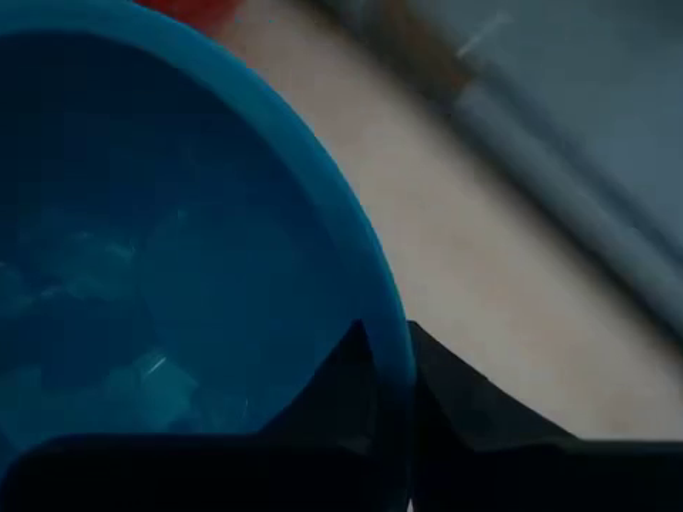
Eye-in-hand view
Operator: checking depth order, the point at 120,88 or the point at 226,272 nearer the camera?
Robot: point at 120,88
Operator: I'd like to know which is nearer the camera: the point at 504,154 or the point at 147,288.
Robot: point at 147,288
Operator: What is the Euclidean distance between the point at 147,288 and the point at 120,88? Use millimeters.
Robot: 60
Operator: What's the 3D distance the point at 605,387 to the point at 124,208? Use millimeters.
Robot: 333
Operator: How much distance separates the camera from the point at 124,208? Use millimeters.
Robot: 138
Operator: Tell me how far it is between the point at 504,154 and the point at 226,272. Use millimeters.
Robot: 299
